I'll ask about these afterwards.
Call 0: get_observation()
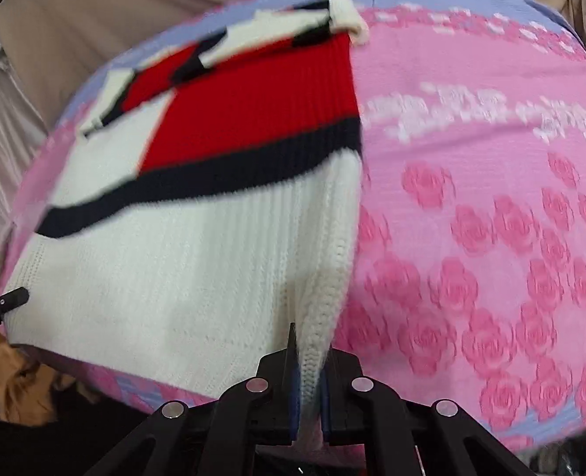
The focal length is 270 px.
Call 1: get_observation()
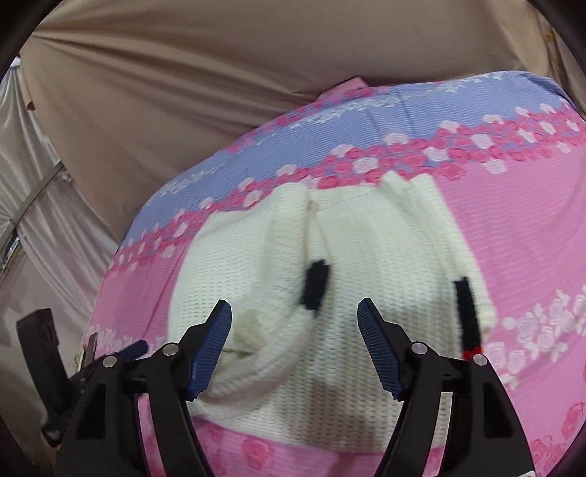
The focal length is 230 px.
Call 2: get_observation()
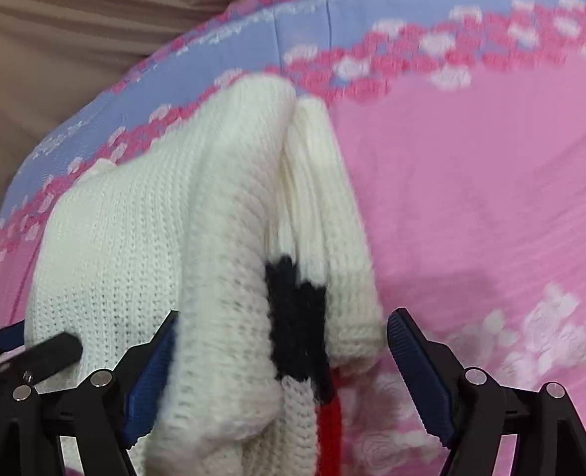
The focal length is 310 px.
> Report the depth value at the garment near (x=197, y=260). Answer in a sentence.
In camera coordinates, the garment near (x=197, y=260) has a depth of 106 millimetres.
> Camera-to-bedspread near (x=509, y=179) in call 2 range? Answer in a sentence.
The bedspread near (x=509, y=179) in call 2 lies at roughly 145 millimetres from the camera.
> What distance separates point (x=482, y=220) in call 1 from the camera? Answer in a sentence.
Along the camera's viewing axis, point (x=482, y=220) in call 1 is 167 millimetres out.
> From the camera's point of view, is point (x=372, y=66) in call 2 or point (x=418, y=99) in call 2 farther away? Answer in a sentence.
Between point (x=418, y=99) in call 2 and point (x=372, y=66) in call 2, the object deeper in the scene is point (x=372, y=66) in call 2.
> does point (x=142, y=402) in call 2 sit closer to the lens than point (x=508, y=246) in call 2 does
Yes.
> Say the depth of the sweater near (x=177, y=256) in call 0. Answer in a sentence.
The estimated depth of the sweater near (x=177, y=256) in call 0 from the camera is 176 millimetres.
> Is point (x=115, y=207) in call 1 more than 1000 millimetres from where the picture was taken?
No.
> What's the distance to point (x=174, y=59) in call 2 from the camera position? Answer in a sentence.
The estimated depth of point (x=174, y=59) in call 2 from the camera is 400 millimetres.
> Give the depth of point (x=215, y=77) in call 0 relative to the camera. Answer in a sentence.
The camera sees point (x=215, y=77) in call 0 at a depth of 264 millimetres.
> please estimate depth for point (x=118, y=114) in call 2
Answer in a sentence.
Point (x=118, y=114) in call 2 lies at roughly 406 millimetres from the camera.
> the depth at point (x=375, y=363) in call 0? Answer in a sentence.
Point (x=375, y=363) in call 0 lies at roughly 114 millimetres from the camera.
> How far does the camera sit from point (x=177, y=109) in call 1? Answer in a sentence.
The distance between the lens and point (x=177, y=109) in call 1 is 488 millimetres.
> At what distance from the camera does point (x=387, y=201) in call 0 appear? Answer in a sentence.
Along the camera's viewing axis, point (x=387, y=201) in call 0 is 149 millimetres out.
